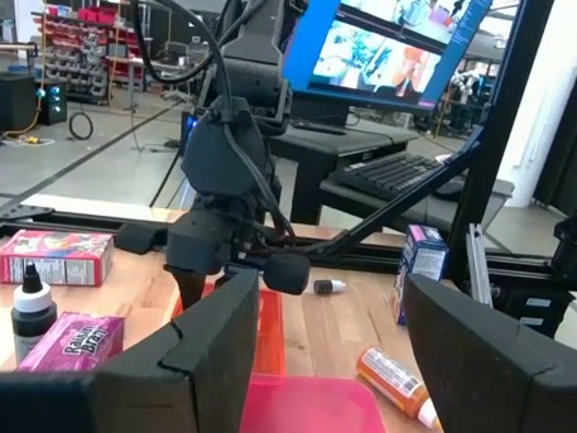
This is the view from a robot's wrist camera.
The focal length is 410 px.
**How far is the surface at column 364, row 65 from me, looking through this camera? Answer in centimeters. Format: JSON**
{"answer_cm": 100.8}

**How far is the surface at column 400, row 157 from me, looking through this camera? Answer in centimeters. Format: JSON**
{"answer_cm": 116.1}

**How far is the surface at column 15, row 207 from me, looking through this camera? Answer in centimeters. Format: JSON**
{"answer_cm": 67.0}

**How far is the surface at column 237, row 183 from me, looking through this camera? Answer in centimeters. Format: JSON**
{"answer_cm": 31.2}

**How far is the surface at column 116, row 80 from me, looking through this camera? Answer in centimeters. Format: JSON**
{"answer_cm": 550.3}

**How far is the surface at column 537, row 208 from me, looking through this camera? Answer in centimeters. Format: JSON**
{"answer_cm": 442.9}

